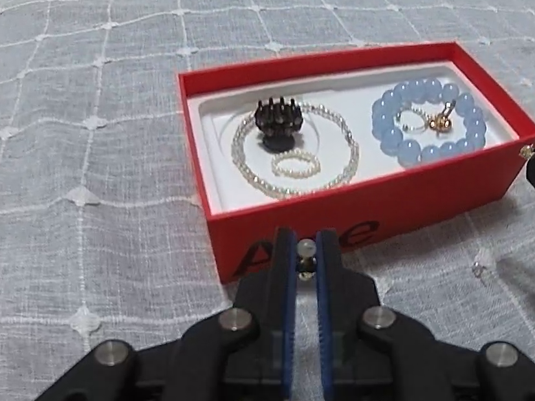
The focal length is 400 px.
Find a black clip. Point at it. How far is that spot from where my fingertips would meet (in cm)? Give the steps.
Where the fingertips would meet: pixel (302, 246), depth ≈ 13.1 cm
Black clip: pixel (277, 121), depth ≈ 19.2 cm
Ahead = object depth - fingertip depth = 19.2 - 13.1 = 6.1 cm
Right of the fingertips ≈ -1.2 cm
Down from the fingertips ≈ -4.5 cm
Distance = sqrt(ahead^2 + right^2 + down^2) = sqrt(6.1^2 + (-1.2)^2 + (-4.5)^2) = 7.7 cm
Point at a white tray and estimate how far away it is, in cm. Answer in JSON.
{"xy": [218, 123], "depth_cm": 19.9}
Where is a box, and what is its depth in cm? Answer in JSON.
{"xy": [373, 200], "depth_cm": 16.7}
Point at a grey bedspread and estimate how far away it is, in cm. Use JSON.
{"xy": [30, 97], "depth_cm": 25.2}
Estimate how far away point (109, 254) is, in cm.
17.6
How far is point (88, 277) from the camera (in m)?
0.166
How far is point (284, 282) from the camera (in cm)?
9.2
